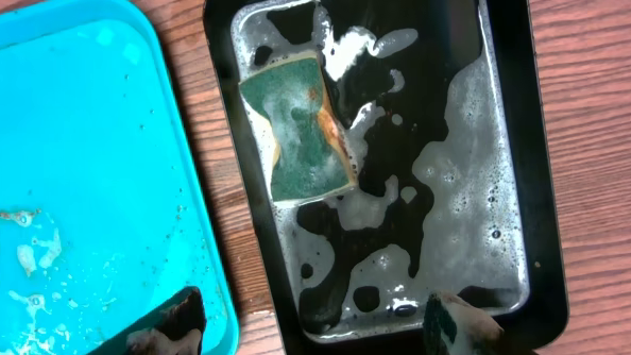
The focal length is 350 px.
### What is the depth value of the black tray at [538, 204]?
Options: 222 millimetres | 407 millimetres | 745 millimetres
222 millimetres

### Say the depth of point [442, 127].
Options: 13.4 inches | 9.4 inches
9.4 inches

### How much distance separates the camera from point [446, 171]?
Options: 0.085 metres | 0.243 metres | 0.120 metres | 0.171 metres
0.243 metres

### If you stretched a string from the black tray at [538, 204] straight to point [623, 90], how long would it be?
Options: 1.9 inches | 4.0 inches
4.0 inches

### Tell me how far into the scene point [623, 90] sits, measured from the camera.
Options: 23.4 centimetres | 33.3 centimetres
23.4 centimetres

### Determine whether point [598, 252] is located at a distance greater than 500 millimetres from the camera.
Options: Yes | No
No

